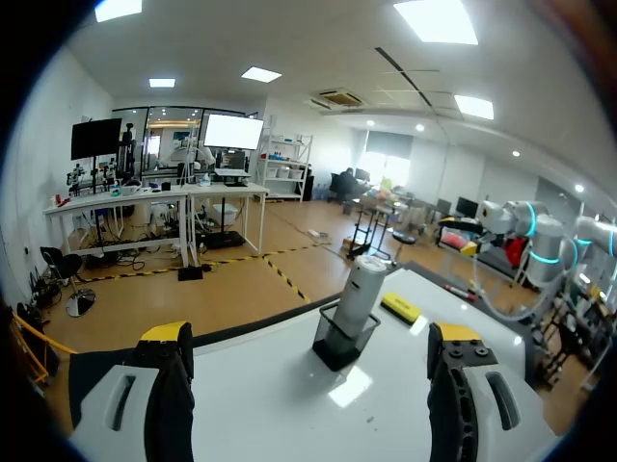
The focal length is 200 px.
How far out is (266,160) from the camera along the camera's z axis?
4.12m

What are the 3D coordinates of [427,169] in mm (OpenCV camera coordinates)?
(2748, -1648, 4167)

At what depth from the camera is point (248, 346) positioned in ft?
1.03

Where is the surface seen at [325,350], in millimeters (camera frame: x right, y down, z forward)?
(21, 193, 311)

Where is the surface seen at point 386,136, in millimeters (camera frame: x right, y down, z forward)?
(1953, -2744, 4744)

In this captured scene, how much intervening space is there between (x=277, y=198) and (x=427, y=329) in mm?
4807

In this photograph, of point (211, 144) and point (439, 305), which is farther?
point (211, 144)

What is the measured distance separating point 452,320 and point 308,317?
0.42 m

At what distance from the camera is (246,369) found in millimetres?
270

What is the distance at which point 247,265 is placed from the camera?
198.8 centimetres

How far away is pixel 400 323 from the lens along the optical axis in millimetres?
435

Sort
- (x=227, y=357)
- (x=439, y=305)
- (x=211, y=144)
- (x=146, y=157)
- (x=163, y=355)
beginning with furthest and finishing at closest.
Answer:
(x=146, y=157) → (x=211, y=144) → (x=439, y=305) → (x=227, y=357) → (x=163, y=355)

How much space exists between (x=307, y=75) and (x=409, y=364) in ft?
12.36

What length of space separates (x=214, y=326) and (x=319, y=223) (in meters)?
2.80

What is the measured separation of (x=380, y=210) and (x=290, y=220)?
6.152 ft

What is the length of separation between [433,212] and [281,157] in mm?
3637

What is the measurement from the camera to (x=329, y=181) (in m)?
5.63

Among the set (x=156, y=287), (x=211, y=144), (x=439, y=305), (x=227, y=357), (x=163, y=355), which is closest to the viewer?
(x=163, y=355)

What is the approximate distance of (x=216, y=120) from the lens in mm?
1643

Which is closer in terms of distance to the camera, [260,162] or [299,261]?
[299,261]

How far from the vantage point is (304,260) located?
7.637 feet

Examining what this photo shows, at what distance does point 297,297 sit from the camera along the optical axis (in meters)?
1.68

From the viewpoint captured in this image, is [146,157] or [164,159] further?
[146,157]
